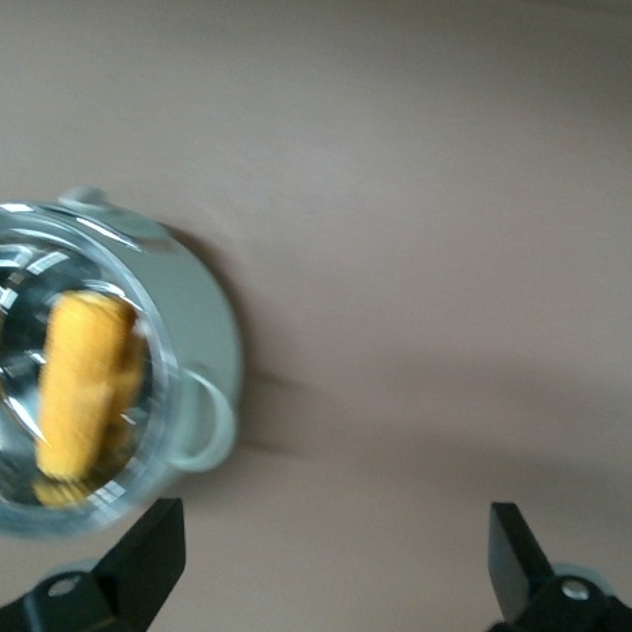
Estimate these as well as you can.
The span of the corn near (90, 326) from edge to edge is 5.5 cm.
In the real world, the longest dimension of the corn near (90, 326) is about 15.0 cm.
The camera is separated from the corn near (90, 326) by 39.4 cm.
